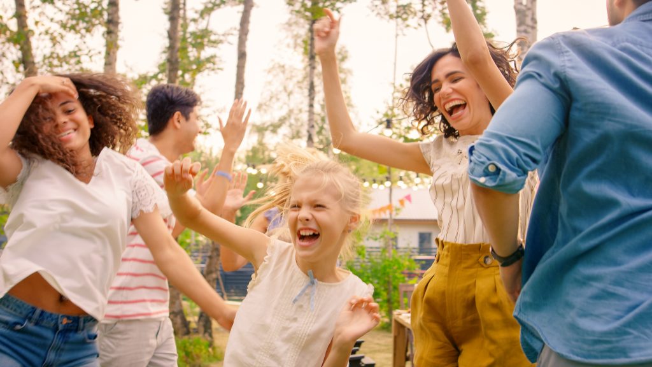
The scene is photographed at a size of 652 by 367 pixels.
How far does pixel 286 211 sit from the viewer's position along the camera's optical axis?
2.77m

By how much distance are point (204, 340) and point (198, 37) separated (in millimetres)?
5096

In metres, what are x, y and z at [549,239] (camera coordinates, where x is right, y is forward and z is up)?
(0.44, 1.23, -0.11)

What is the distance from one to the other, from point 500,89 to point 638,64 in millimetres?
687

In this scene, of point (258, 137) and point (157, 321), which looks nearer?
point (157, 321)

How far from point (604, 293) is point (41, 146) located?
1845 millimetres

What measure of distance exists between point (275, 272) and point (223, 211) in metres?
1.04

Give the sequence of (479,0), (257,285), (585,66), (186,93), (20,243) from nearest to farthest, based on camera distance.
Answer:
1. (585,66)
2. (20,243)
3. (257,285)
4. (186,93)
5. (479,0)

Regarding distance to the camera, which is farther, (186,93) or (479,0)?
(479,0)

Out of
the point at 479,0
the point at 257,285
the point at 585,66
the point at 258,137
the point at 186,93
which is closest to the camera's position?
the point at 585,66

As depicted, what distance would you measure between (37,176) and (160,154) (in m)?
1.16

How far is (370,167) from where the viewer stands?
31.6 m

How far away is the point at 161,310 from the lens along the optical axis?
2838mm

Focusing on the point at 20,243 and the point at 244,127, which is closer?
the point at 20,243

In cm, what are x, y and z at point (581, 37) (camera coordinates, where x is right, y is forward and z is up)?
(46, 113, 26)

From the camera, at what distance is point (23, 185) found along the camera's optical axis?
2102mm

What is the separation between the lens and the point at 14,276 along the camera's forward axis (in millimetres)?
1913

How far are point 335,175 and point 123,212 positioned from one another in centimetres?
80

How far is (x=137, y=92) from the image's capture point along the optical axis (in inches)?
107

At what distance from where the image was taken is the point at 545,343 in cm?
110

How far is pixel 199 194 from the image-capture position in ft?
11.7

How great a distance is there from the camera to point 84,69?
8.55 metres

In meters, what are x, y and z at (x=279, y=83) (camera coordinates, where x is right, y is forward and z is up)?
(-1.86, 24.97, 4.01)
